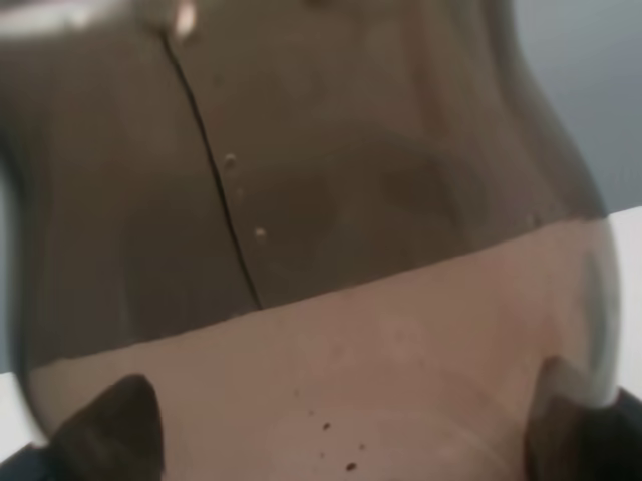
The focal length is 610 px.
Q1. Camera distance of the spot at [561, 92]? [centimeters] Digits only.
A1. 42.2

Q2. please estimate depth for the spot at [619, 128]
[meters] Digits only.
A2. 0.441

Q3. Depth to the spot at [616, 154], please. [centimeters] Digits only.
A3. 45.1

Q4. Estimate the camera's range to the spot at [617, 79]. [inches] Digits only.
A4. 16.6

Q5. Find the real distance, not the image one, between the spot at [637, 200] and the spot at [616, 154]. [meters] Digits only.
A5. 0.046

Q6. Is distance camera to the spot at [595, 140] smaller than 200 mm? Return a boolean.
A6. false

